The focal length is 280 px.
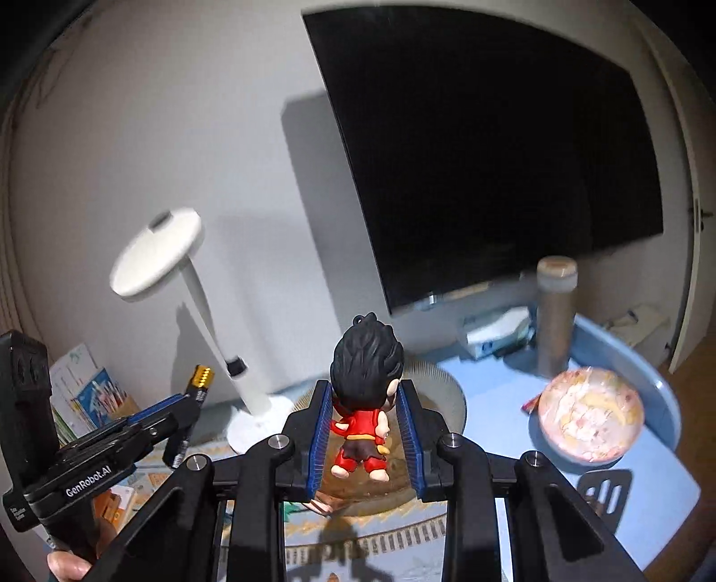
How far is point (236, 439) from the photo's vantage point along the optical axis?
45.8cm

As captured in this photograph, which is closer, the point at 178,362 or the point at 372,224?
the point at 372,224

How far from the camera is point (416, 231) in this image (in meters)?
0.386

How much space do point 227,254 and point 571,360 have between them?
0.687 meters

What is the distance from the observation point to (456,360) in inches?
21.19

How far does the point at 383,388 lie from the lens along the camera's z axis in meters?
0.108

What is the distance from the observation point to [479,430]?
368 mm

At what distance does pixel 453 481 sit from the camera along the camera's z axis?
0.064 meters

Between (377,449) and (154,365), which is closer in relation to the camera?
(377,449)

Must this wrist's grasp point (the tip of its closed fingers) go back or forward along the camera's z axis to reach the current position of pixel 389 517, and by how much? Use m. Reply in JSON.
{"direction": "forward", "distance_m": 0.155}

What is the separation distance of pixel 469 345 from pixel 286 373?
384 millimetres

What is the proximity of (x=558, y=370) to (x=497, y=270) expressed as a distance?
0.689 feet

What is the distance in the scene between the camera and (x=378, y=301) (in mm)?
535

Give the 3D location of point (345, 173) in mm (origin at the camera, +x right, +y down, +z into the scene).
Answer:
(-26, -251, 433)

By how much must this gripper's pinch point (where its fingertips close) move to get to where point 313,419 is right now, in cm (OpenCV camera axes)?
(-1.8, 0.0, -3.7)

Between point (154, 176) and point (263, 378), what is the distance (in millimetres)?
495

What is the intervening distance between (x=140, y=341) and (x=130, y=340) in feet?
0.111

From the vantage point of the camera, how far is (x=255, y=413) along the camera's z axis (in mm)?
509

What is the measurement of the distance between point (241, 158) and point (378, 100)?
25.5 cm

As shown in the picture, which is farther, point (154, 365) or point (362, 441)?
point (154, 365)

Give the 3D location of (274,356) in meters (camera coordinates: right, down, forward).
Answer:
(-0.181, 0.082, 0.556)

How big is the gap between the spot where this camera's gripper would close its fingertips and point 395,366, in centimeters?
2.6

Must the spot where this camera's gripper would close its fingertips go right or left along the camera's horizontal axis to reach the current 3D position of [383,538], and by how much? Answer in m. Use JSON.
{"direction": "right", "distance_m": 0.027}

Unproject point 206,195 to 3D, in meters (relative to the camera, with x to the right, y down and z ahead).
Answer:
(-0.282, -0.223, 0.412)

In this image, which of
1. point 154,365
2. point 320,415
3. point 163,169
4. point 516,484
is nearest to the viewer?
point 516,484

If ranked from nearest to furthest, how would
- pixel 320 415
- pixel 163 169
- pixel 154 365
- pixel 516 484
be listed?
pixel 516 484 → pixel 320 415 → pixel 163 169 → pixel 154 365

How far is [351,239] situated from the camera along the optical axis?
0.481m
